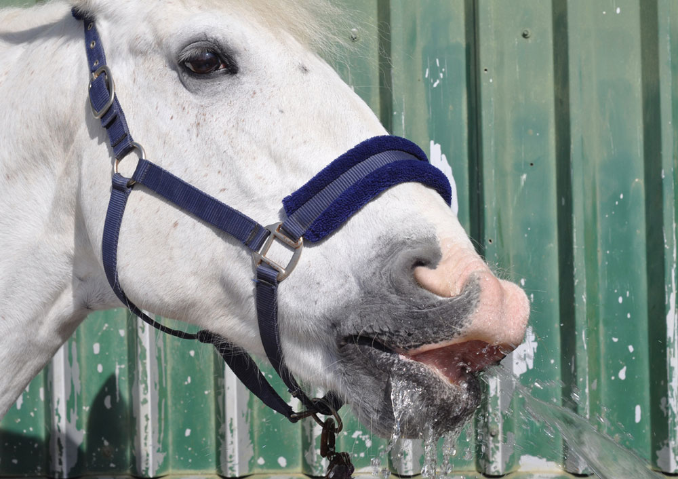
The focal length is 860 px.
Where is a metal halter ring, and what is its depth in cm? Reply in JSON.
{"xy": [140, 157], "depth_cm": 93.7}
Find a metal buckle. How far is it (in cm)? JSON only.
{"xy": [285, 241], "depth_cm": 88.0}
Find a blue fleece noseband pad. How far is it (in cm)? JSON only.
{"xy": [357, 184], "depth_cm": 86.0}
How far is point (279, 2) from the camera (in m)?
0.98
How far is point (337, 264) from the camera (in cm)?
86.8
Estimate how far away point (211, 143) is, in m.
0.92
